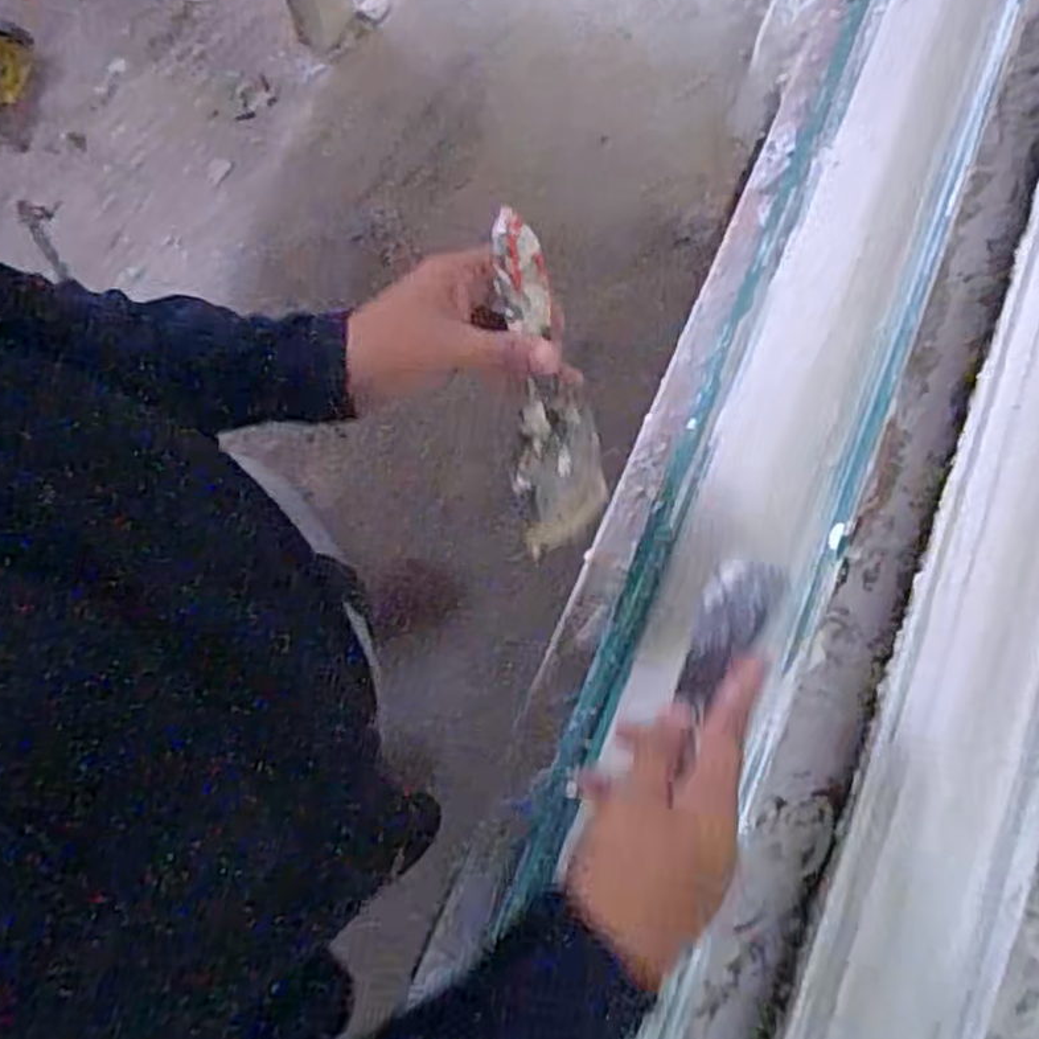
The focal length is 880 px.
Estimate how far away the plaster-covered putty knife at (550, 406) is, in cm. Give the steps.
Opposite edges: (506, 206), (568, 547)
Physical size parallel to the image plane ≈ 17.0 cm
Apparent size = √((568 − 506)² + (547 − 206)²) = 347 px
Depth = focal length × physical size ÷ apparent size = 880 × 17.0 ÷ 347 = 43.1 cm
